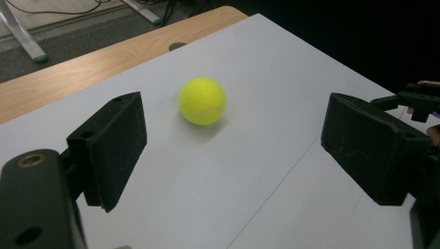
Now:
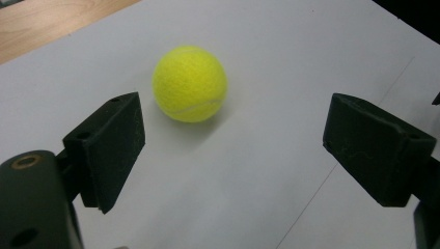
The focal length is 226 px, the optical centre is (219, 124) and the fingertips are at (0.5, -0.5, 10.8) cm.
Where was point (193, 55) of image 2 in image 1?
[206, 81]
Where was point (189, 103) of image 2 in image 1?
[203, 108]
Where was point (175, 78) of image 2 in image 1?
[195, 94]
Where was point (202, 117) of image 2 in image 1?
[211, 120]
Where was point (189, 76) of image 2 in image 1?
[204, 93]
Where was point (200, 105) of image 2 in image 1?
[210, 110]
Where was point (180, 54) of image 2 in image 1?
[198, 81]
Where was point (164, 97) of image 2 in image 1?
[188, 105]
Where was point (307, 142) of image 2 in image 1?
[295, 145]
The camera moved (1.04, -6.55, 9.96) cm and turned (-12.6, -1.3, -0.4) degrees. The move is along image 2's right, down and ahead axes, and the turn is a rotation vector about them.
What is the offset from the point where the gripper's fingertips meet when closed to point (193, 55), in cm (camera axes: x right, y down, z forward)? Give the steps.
Same point in image 1: (206, 81)
Lens distortion: small
With the camera's turn undone = (206, 81) rotated by (12.6, 1.3, 0.4) degrees = (211, 26)
Shift in y = 26 − 55 = -29 px
Pixels from centre = 26 − 124 = -98 px
Depth = (focal length × move down − pixels from centre × move ahead) ÷ shift = (226 × (-6.55) − (-98) × 9.96) ÷ (-29) = (-1480.3 − (-976.08)) ÷ (-29) = -504.22 ÷ (-29) = 17.4 cm
Right of the camera = (x − centre x) × depth ÷ focal length = (193 − 219) × 17.4 ÷ 226 = -2.0 cm
Down from the camera = (y − centre y) × depth ÷ focal length = (55 − 124) × 17.4 ÷ 226 = -5.3 cm
Offset = (right, down, depth) − fingertips = (-2.0, -5.3, 17.4) − (0.5, -0.5, 10.8) = (-2.5, -4.8, 6.6) cm
Between the fingers? no
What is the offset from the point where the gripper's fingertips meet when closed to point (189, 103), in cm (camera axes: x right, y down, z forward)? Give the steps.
Same point in image 1: (203, 108)
Lens distortion: small
With the camera's turn undone = (203, 108) rotated by (12.6, 1.3, 0.4) degrees = (208, 56)
Shift in y = 56 − 103 = -47 px
Pixels from centre = 56 − 124 = -68 px
Depth = (focal length × move down − pixels from centre × move ahead) ÷ shift = (226 × (-6.55) − (-68) × 9.96) ÷ (-47) = (-1480.3 − (-677.28)) ÷ (-47) = -803.02 ÷ (-47) = 17.1 cm
Right of the camera = (x − centre x) × depth ÷ focal length = (189 − 219) × 17.1 ÷ 226 = -2.3 cm
Down from the camera = (y − centre y) × depth ÷ focal length = (103 − 124) × 17.1 ÷ 226 = -1.6 cm
Offset = (right, down, depth) − fingertips = (-2.3, -1.6, 17.1) − (0.5, -0.5, 10.8) = (-2.8, -1.1, 6.3) cm
Between the fingers? no
